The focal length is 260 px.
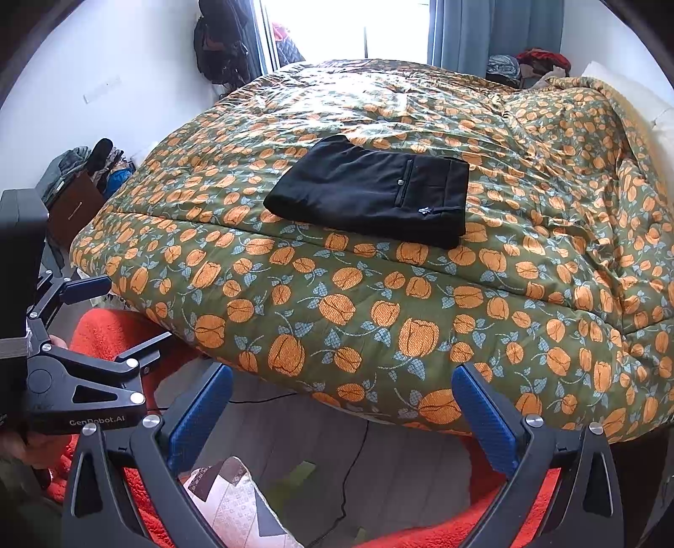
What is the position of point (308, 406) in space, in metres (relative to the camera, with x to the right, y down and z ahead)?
(-0.095, 0.343, 0.702)

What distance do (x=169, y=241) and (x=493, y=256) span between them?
561mm

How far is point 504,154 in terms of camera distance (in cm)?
52.3

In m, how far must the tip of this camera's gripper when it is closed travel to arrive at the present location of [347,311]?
0.187

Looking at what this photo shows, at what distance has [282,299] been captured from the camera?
331 millimetres

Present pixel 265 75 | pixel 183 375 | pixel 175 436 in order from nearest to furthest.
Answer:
pixel 175 436
pixel 183 375
pixel 265 75

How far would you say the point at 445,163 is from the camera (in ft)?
1.270

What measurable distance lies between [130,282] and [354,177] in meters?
0.456

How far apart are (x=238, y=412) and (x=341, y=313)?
61.4 centimetres

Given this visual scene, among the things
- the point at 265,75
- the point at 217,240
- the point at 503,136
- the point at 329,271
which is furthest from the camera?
the point at 265,75

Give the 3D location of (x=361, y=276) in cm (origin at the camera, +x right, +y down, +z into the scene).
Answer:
(2.8, -1.8, 34.4)

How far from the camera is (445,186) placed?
1.215 feet

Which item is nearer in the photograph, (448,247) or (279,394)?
(448,247)

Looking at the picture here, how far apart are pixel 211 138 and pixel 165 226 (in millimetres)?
422

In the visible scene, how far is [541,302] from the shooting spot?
29.5 cm

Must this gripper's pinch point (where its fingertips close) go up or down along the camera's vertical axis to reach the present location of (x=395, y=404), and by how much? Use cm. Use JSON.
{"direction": "down", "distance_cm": 9.1}

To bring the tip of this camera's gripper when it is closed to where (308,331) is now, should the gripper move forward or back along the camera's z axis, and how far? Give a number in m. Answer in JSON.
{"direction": "forward", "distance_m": 0.178}

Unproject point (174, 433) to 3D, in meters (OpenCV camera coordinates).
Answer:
(-0.055, 0.048, 0.063)

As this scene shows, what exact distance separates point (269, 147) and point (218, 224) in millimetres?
267

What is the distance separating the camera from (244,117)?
723mm

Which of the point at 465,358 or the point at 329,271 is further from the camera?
the point at 329,271

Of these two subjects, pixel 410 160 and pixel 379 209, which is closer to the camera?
pixel 379 209

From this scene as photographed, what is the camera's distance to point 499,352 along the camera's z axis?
0.264 metres

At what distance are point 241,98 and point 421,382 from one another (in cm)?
132.2

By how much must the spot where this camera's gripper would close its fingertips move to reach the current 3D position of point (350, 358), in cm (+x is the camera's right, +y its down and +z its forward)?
(1.1, 4.2, 15.9)

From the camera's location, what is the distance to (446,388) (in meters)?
0.258

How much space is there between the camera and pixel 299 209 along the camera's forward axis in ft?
1.269
